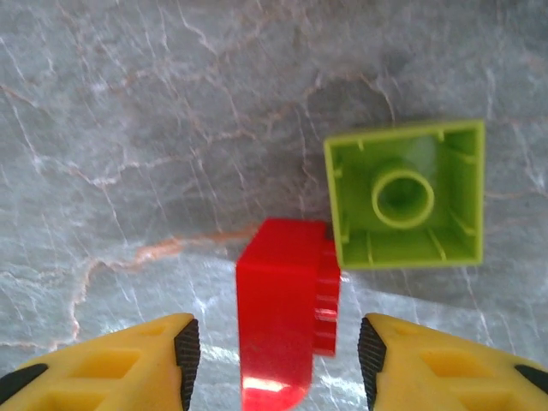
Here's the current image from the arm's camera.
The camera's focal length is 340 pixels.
### For a viewer looking at a mirror reflection of this photo, which item sits on the left-hand side, the red lego at [287, 321] or the upturned light green lego at [405, 194]?
the upturned light green lego

### Which of the red lego at [287, 321] or the upturned light green lego at [405, 194] sits with a smaller gap to the image's lower border?
the red lego

### Looking through the camera, which side of the red lego at [287, 321] does the upturned light green lego at [405, 194] sit on, right or left?
right

